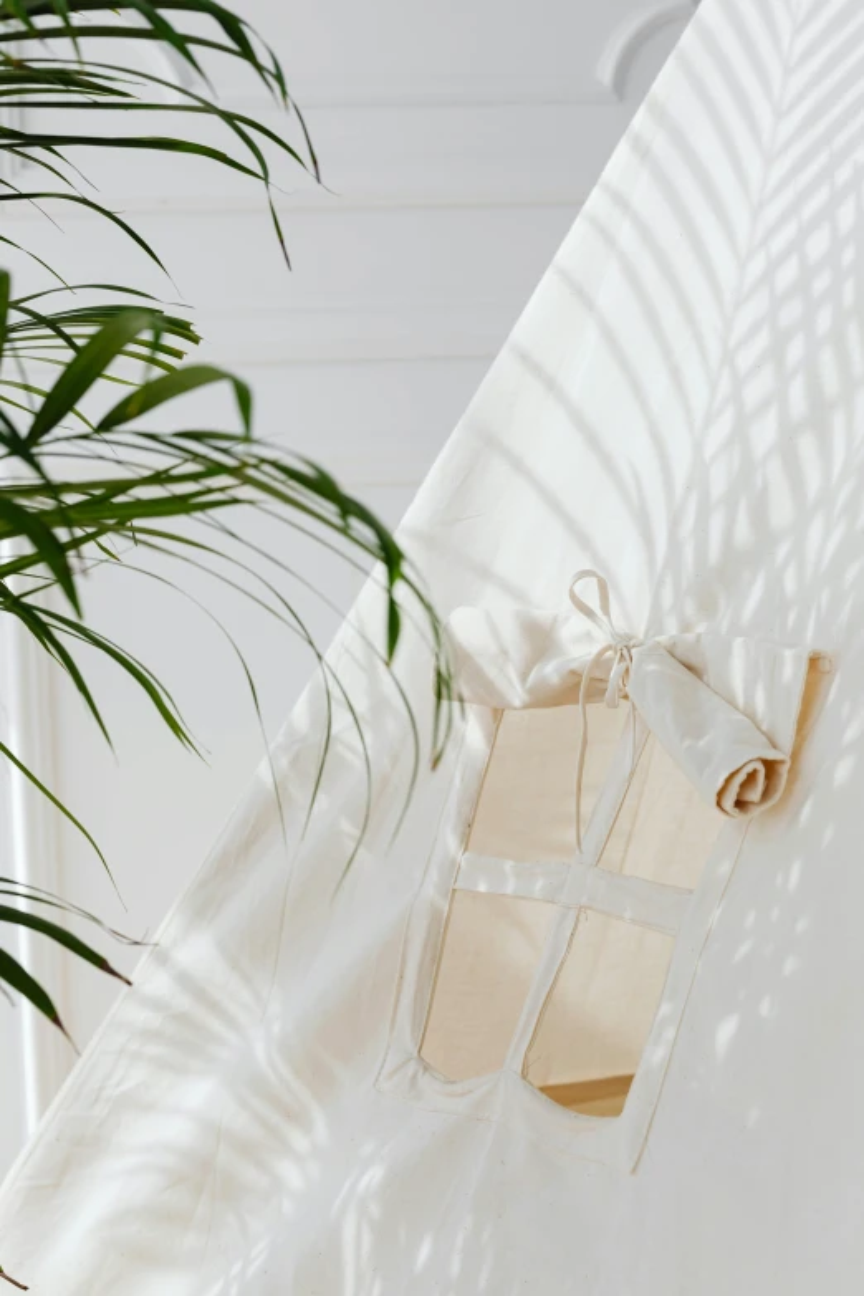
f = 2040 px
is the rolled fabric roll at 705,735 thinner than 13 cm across yep
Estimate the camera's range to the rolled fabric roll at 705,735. Measured from the camera, the rolled fabric roll at 705,735 is 167 cm away.
